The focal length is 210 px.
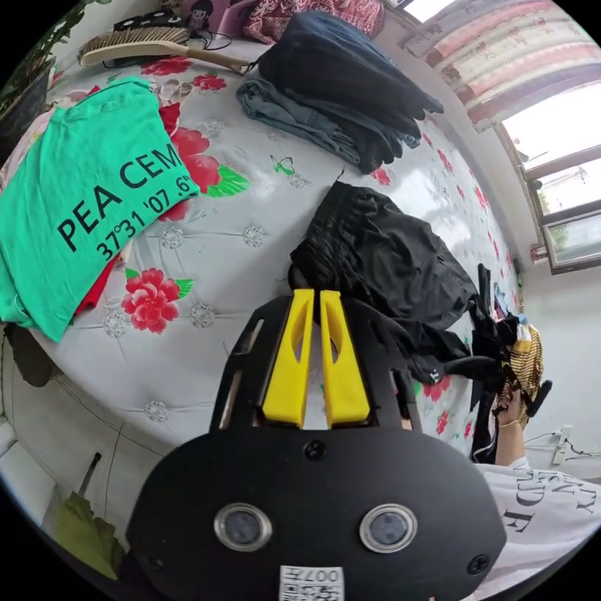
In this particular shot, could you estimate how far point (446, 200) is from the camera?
68.6 cm

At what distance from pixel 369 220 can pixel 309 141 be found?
0.239m

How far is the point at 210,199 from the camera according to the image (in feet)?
0.948

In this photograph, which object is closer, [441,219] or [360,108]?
[360,108]

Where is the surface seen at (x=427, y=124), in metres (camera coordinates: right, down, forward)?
(0.734, -1.041, 0.787)

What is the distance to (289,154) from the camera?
0.361 m

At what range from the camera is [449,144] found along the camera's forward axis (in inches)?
35.76

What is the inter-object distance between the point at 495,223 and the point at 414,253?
1.665 meters

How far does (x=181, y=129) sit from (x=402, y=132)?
485 mm

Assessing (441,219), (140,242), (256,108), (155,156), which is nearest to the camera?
(155,156)

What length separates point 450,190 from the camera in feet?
2.412

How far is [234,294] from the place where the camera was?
0.976 feet

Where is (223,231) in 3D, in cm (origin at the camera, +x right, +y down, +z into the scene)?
(-12.1, -10.4, 29.6)

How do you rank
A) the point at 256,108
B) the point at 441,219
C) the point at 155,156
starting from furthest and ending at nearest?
the point at 441,219
the point at 256,108
the point at 155,156

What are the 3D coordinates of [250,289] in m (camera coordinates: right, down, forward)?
(-0.076, -0.016, 0.308)

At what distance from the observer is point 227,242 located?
298mm

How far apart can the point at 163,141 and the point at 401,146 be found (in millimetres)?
514

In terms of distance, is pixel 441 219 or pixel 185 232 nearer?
pixel 185 232

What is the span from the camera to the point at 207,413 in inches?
10.00

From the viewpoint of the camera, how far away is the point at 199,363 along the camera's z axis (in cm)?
26.2

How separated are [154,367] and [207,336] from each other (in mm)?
88

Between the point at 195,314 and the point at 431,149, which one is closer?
the point at 195,314

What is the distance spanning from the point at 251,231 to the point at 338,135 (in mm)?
324
